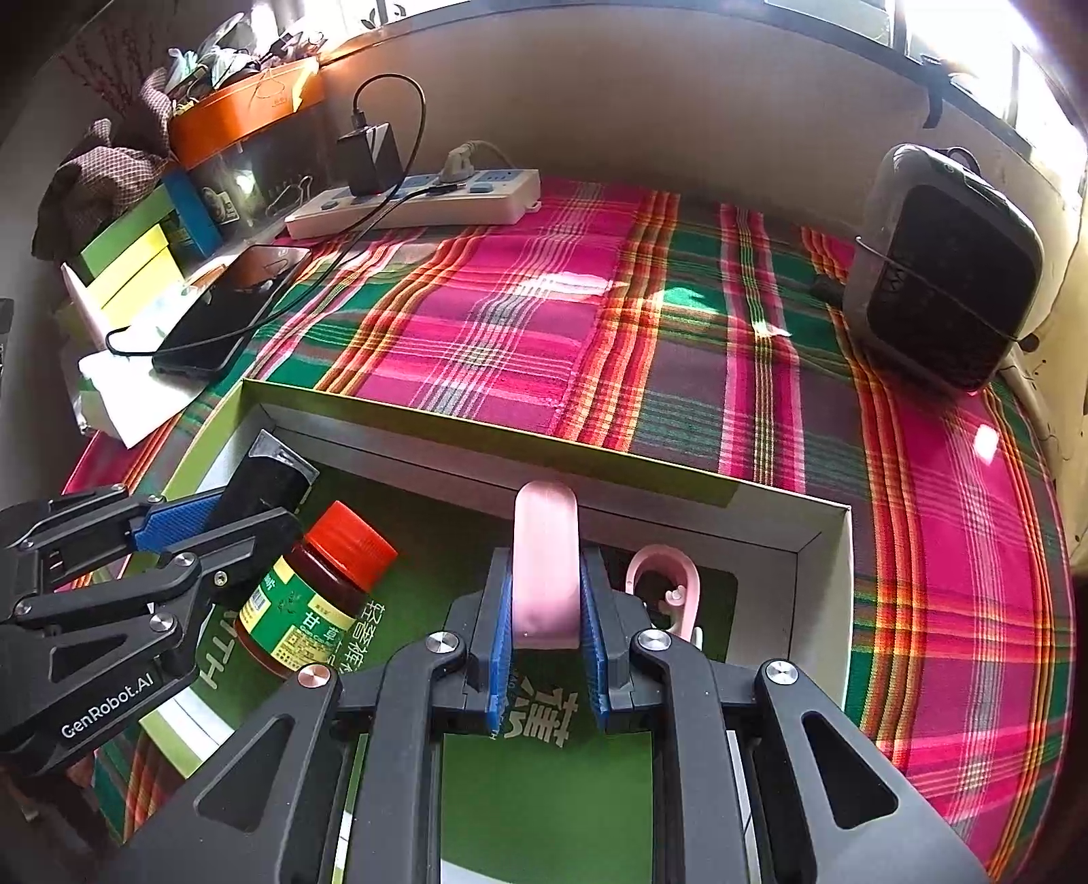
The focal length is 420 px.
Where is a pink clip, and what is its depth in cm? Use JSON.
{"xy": [545, 606], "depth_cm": 10.4}
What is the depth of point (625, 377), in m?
0.183
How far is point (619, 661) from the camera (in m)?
0.071
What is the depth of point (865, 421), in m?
0.160
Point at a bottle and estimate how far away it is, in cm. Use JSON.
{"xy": [311, 596], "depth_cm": 10.1}
